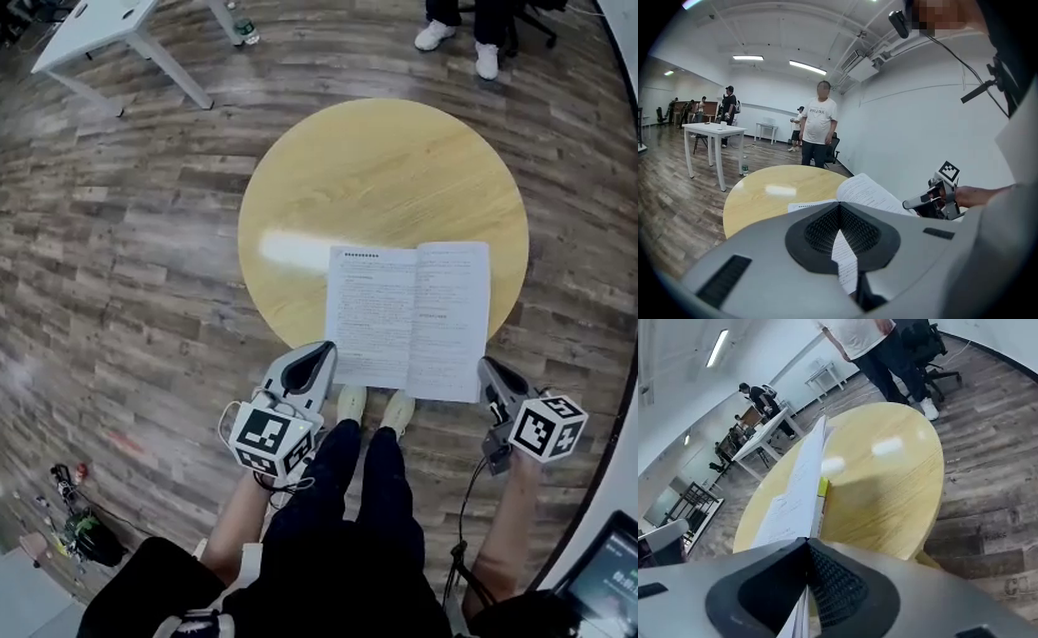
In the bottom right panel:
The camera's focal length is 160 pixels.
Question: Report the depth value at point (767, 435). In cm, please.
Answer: 140.7

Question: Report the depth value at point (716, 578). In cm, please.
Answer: 5.8

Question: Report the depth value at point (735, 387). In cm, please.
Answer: 404.2

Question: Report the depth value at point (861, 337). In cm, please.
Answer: 89.4

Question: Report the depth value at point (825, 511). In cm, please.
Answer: 28.3

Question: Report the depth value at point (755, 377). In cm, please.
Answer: 401.4

